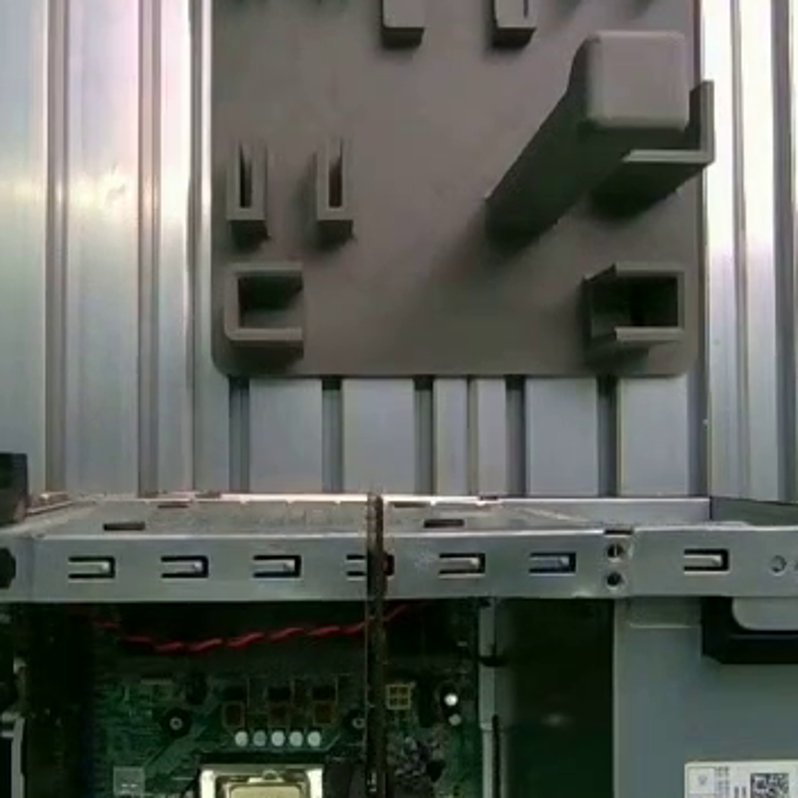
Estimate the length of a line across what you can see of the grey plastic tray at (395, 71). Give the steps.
Real span ≈ 19.9 cm
Edge pixels: (214, 130), (708, 130)
Apparent span = 708 − 214 = 494 px
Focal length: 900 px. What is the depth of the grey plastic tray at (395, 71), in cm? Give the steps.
Distance from the camera = focal length × real span ÷ apparent span = 900 × 19.9 ÷ 494 = 36.3 cm
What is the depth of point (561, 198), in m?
0.335
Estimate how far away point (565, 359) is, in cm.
38.0
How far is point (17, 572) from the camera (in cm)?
21.3
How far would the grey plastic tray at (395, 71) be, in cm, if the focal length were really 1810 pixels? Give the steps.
Distance from the camera = focal length × real span ÷ apparent span = 1810 × 19.9 ÷ 494 = 72.9 cm
